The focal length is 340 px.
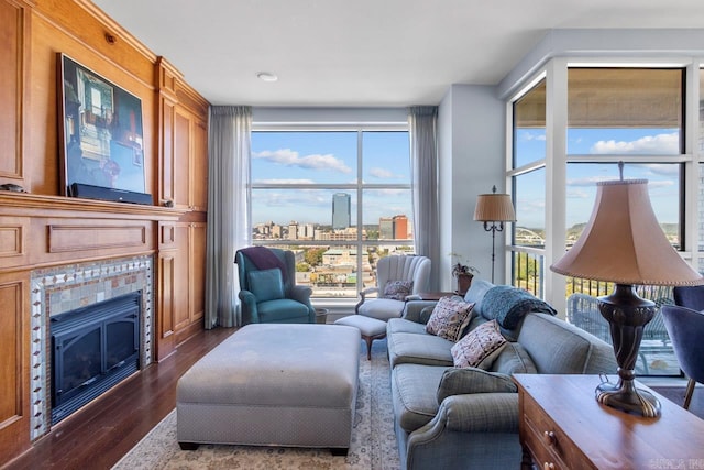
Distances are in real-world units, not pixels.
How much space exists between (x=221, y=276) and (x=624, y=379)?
4.19 m

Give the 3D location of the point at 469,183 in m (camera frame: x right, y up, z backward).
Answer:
(1.32, 0.58, -3.83)

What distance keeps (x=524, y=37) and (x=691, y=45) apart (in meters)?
1.31

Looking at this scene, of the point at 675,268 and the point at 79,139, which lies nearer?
the point at 675,268

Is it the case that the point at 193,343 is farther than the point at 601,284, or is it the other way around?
the point at 193,343

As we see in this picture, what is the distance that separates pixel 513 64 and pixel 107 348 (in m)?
4.35

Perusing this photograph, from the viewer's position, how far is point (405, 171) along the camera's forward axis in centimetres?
470

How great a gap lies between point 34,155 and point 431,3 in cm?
277

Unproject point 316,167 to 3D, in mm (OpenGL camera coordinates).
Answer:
(-499, 937, -4750)

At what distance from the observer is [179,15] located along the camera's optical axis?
2.54 m

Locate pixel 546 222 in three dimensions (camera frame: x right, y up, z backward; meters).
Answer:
(1.69, 0.11, -2.97)

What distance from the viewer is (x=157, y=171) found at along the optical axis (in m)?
3.28

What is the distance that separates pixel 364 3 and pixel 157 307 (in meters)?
3.16

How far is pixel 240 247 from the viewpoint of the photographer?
4.46 m

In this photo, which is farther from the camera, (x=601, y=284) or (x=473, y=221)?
(x=473, y=221)

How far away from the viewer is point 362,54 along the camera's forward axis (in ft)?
10.2

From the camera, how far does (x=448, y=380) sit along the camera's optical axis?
1493 millimetres

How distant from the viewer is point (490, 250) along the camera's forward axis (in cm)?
384

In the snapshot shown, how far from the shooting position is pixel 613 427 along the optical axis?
1.04 m

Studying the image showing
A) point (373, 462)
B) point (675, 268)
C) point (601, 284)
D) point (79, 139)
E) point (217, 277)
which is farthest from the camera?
point (217, 277)

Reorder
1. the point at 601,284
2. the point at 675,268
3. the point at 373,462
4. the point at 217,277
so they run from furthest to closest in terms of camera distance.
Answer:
the point at 217,277, the point at 601,284, the point at 373,462, the point at 675,268

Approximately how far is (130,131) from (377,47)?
2.23 m

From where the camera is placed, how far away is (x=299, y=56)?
315cm
